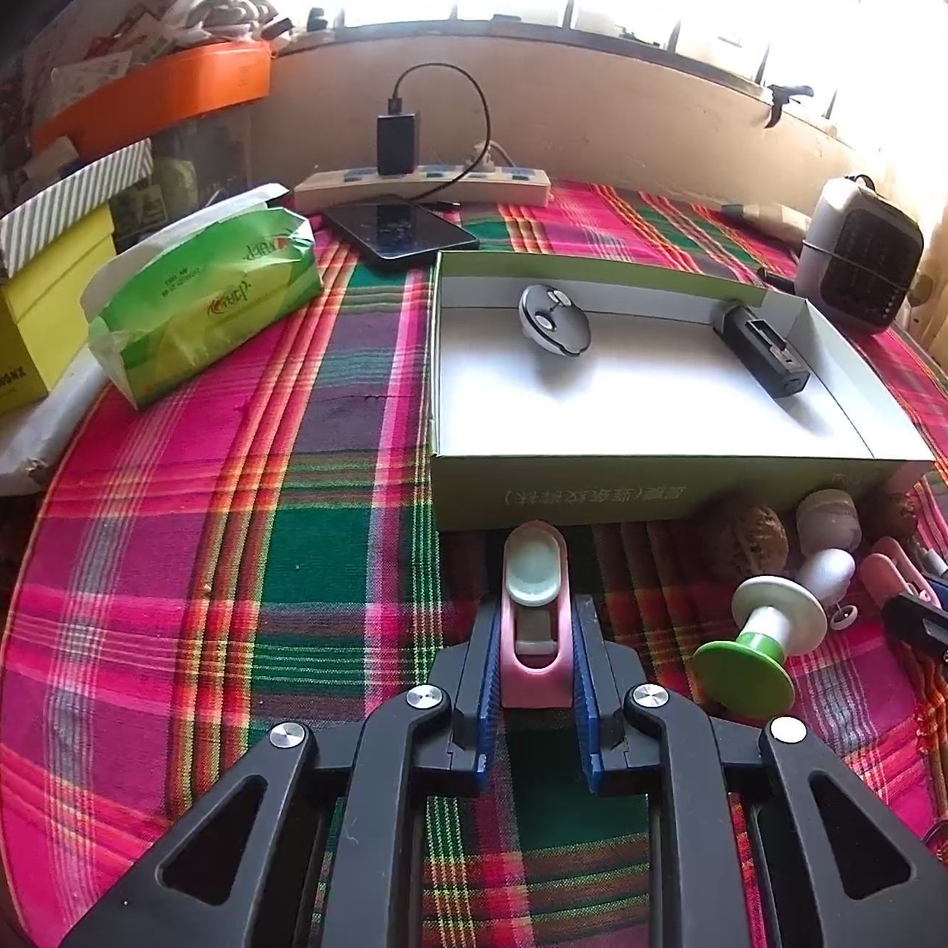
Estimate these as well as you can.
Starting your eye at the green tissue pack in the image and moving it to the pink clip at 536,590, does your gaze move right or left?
right
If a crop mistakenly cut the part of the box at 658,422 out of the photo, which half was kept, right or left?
left
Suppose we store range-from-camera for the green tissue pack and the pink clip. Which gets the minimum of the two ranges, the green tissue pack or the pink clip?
the pink clip
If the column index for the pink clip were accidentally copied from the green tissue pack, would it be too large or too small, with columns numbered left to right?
too small
